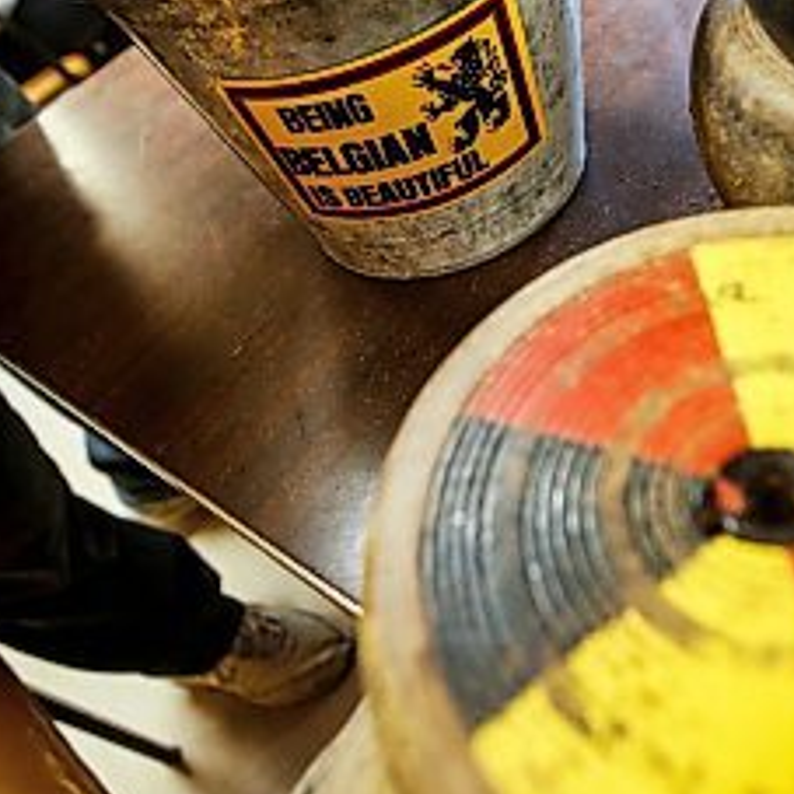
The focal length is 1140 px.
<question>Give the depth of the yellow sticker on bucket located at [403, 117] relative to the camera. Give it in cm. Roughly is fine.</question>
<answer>approximately 48 centimeters</answer>
